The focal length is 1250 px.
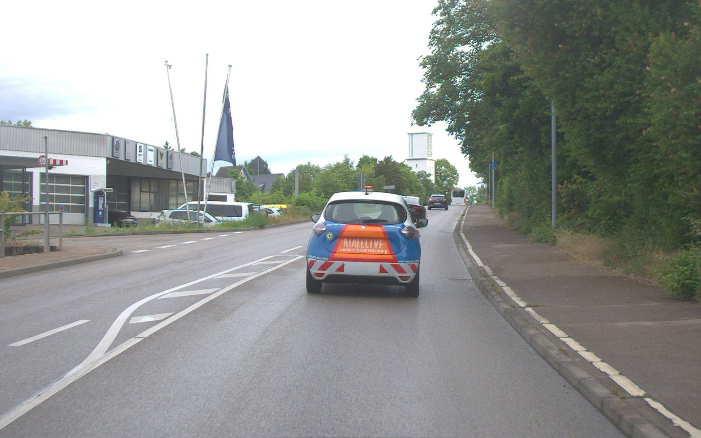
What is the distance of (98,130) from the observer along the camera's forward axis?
7523 cm

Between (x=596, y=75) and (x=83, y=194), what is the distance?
56430mm

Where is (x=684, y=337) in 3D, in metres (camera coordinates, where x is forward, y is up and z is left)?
(12.55, -1.22, -3.37)

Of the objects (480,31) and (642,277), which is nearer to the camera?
(642,277)

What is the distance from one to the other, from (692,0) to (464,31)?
90.6 ft

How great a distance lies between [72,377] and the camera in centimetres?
1018

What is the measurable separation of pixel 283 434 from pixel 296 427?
239 mm

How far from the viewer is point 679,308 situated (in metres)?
15.4

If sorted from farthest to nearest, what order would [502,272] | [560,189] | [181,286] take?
[560,189]
[502,272]
[181,286]

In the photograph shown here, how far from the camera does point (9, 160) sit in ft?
204

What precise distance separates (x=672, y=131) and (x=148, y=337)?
9237mm

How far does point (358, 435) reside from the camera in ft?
26.4

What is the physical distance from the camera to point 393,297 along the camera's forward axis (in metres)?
18.2

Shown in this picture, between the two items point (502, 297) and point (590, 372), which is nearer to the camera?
point (590, 372)

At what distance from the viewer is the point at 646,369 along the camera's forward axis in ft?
34.1

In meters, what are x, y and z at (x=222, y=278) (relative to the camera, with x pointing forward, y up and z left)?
(21.36, -1.08, 2.14)

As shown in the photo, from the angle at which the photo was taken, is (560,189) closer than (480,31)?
Yes

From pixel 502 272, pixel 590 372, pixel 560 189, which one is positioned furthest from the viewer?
pixel 560 189

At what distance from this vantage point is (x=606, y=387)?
9.58 m

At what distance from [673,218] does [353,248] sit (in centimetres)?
590

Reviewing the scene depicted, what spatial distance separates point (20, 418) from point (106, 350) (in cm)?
360

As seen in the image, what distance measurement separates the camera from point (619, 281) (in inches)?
779

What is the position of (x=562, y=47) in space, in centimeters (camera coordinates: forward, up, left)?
(2249, 298, -385)
